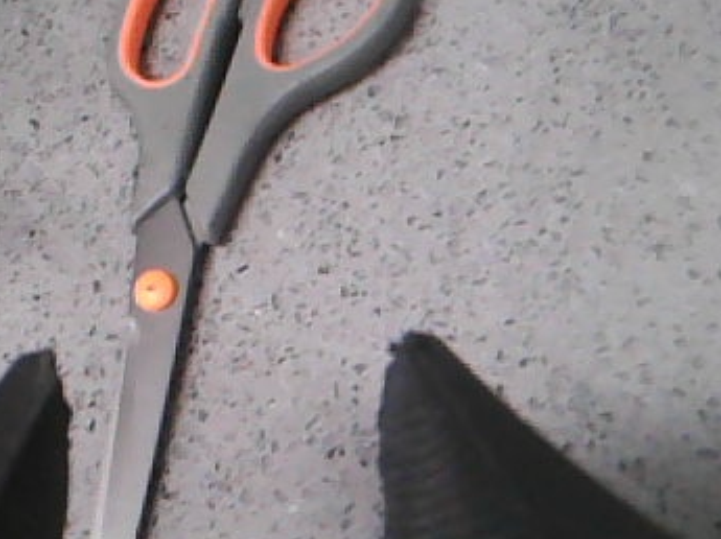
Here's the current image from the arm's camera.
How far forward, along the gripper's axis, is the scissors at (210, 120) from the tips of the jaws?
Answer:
About 14.6 cm.
